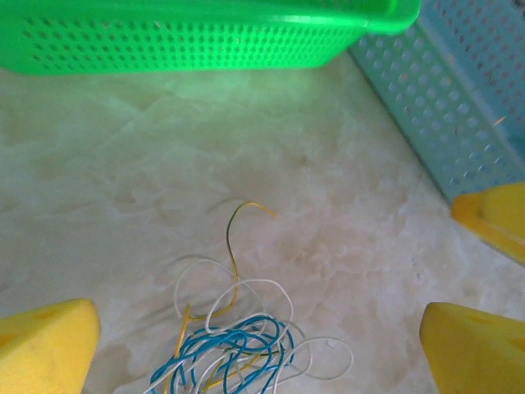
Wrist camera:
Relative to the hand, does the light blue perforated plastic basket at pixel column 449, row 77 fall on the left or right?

Right.

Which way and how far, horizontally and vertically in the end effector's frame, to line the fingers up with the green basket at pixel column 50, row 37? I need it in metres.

Left 0.120 m / up 0.075 m.

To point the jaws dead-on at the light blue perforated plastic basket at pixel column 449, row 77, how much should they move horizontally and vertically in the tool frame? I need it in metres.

Right 0.174 m / up 0.044 m.

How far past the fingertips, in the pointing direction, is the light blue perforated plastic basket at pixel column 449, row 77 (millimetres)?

245 mm.

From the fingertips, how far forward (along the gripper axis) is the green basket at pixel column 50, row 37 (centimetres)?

13.4 cm.

